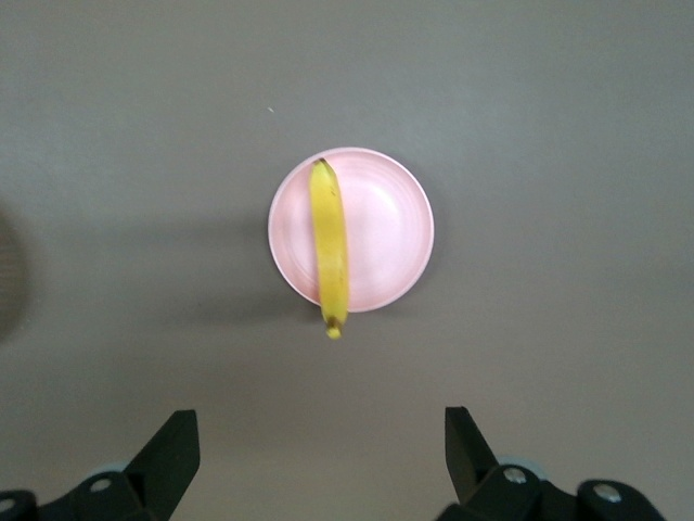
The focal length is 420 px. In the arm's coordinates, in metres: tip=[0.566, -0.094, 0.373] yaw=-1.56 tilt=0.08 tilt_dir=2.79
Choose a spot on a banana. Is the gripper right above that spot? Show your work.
Banana: at (330, 252)
Where the gripper would land: (345, 260)
Error right in the picture ≈ -0.017 m
Error up in the picture ≈ 0.011 m
Picture right, in the arm's axes = (cos(yaw), sin(yaw)) = (cos(-1.56), sin(-1.56)) = (0.011, -1.000)
Picture up, in the arm's axes = (-sin(yaw), cos(yaw)) = (1.000, 0.011)
Move = error right × picture right + error up × picture up = -0.017 × (0.011, -1.000) + 0.011 × (1.000, 0.011) = (0.011, 0.017) m
Target = tip + move = (0.566, -0.094) + (0.011, 0.017) = (0.577, -0.077) m
Distance to move = √(0.011² + 0.017²) = 0.02025 m
Lined up (within 0.02 m)? 0.02025 ≥ 0.02, so no
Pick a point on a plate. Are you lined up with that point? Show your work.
Plate: at (384, 228)
Where the gripper would land: (345, 260)
Error right in the picture ≈ 0.046 m
Error up in the picture ≈ 0.033 m
Picture right, in the arm's axes = (cos(yaw), sin(yaw)) = (cos(-1.56), sin(-1.56)) = (0.011, -1.000)
Picture up, in the arm's axes = (-sin(yaw), cos(yaw)) = (1.000, 0.011)
Move = error right × picture right + error up × picture up = 0.046 × (0.011, -1.000) + 0.033 × (1.000, 0.011) = (0.034, -0.046) m
Target = tip + move = (0.566, -0.094) + (0.034, -0.046) = (0.600, -0.140) m
Distance to move = √(0.034² + (-0.046)²) = 0.057 m
Lined up (within 0.02 m)? 0.057 ≥ 0.02, so no
